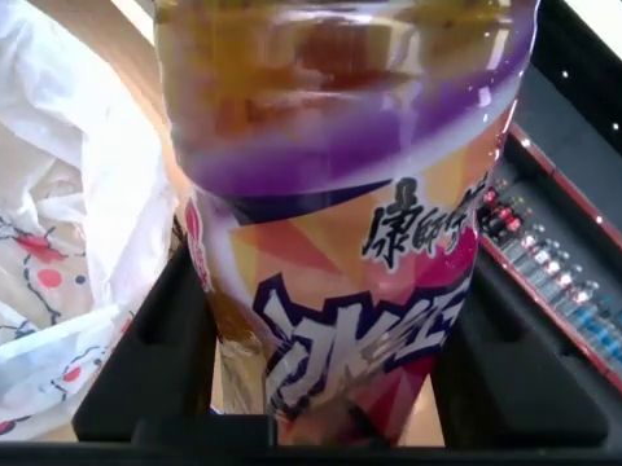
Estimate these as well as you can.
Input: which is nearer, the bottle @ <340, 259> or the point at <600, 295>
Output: the bottle @ <340, 259>
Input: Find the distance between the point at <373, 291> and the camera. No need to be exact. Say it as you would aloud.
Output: seven centimetres
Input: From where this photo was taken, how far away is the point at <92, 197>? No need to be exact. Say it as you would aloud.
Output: thirty-five centimetres
